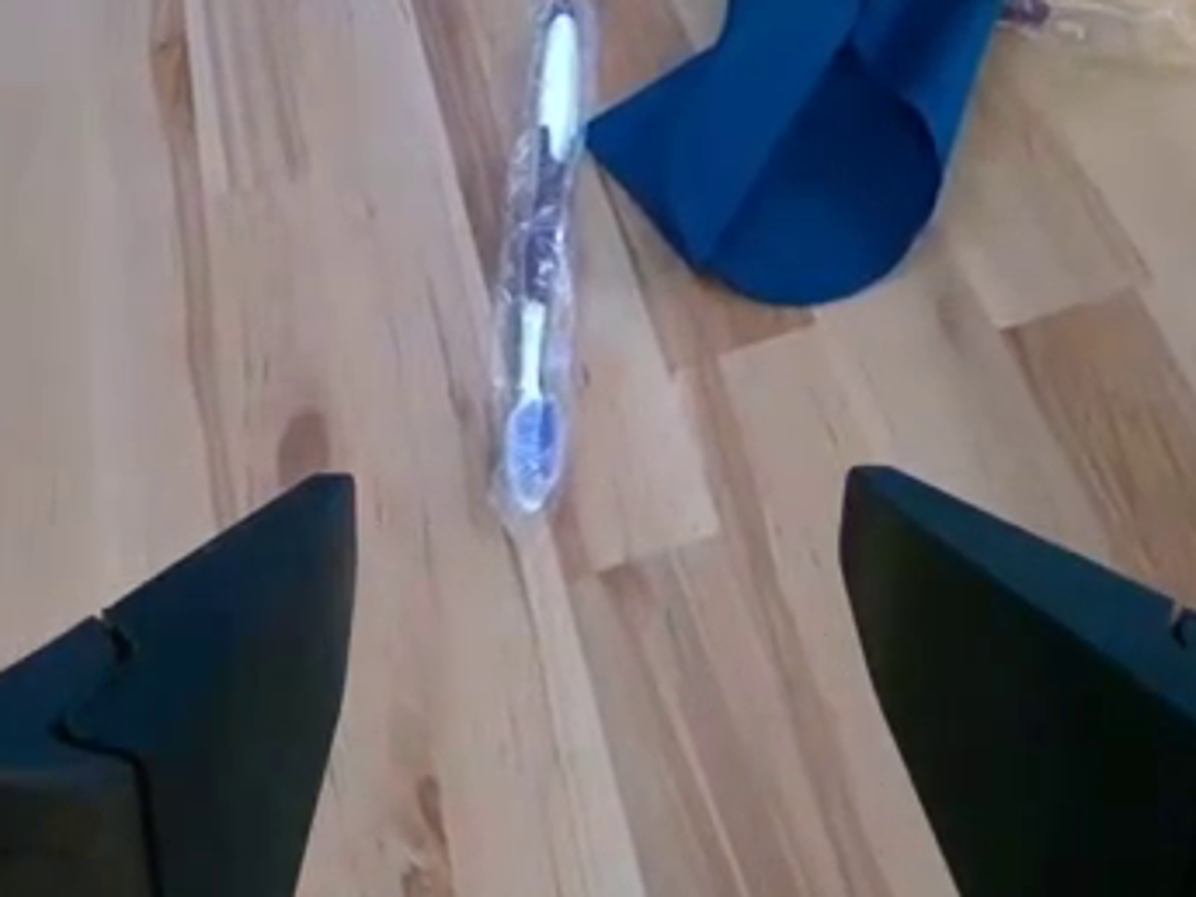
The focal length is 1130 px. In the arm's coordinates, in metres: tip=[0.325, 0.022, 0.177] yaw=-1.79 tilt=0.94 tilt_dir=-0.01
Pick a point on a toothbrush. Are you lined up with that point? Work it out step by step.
Toothbrush: pixel (533, 460)
Where the gripper would land if it went straight down: (778, 802)
Gap right in the picture: about -0.055 m
Gap up in the picture: about 0.086 m
Picture right, in the arm's axes = (cos(yaw), sin(yaw)) = (cos(-1.79), sin(-1.79)) = (-0.217, -0.976)
Picture up, in the arm's axes = (-sin(yaw), cos(yaw)) = (0.976, -0.217)
Move = gap right * picture right + gap up * picture up = -0.055 * (-0.217, -0.976) + 0.086 * (0.976, -0.217) = (0.096, 0.035) m
Target = tip + move = (0.325, 0.022) + (0.096, 0.035) = (0.421, 0.057) m
Distance to move = sqrt(0.096^2 + 0.035^2) = 0.102 m
Lined up (within 0.02 m)? 0.102 >= 0.02, so no
